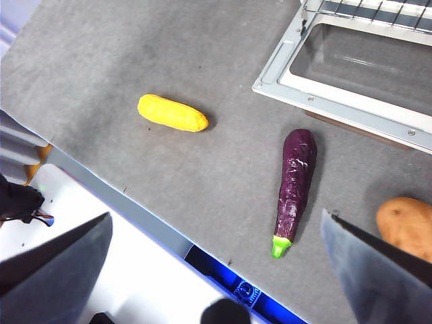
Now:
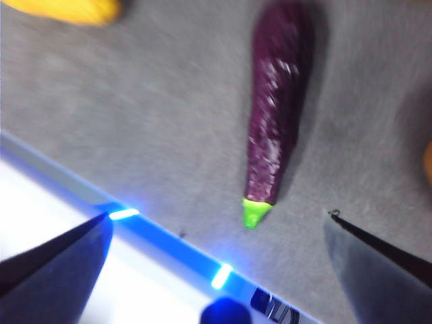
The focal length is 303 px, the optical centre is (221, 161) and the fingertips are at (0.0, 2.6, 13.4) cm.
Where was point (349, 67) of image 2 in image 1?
[337, 168]
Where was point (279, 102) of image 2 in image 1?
[297, 180]
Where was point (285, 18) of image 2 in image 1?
[301, 138]
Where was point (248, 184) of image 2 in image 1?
[277, 226]
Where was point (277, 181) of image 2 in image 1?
[294, 226]
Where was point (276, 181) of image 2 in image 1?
[294, 225]
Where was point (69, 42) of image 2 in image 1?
[173, 139]
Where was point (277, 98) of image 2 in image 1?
[296, 178]
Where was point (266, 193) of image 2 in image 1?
[288, 232]
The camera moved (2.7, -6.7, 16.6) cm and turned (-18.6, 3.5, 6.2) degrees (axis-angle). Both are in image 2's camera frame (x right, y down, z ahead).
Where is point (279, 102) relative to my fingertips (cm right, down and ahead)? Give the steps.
Same point in image 1: (297, 180)
Lens distortion: small
Corrected for the turn = (297, 180) rotated by (18.6, -3.5, -6.2) degrees = (276, 73)
Disparity in y = 73 - 102 = -29 px
Pixels from centre = 73 - 161 = -88 px
Depth = (focal length · move down - pixels from centre · move ahead) / disparity = (303 · (-6.7) - (-88) · 16.6) / (-29) = (-2030.1 - (-1460.8)) / (-29) = -569.3 / (-29) = 19.6 cm
Right of the camera = (x - centre x) · depth / focal length = (279 - 221) · 19.6 / 303 = 3.8 cm
Down from the camera = (y - centre y) · depth / focal length = (102 - 161) · 19.6 / 303 = -3.8 cm
From the fingertips = (right, down, depth) - fingertips = (3.8, -3.8, 19.6) - (0.0, 2.6, 13.4) = (3.8, -6.4, 6.2) cm
Between the fingers? no
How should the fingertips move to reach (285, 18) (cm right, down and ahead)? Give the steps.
Same point in image 1: (301, 138)
Lens distortion: small, but there's too little parallax to triangulate reliably
Estimated depth ≈ 19.8 cm
Right of the camera = (x - centre x) · depth / focal length = (285 - 221) · 19.8 / 303 = 4.2 cm
Down from the camera = (y - centre y) · depth / focal length = (18 - 161) · 19.8 / 303 = -9.3 cm
From the fingertips = (right, down, depth) - fingertips = (4.2, -9.3, 19.8) - (0.0, 2.6, 13.4) = (4.2, -11.9, 6.4) cm
Between the fingers? no
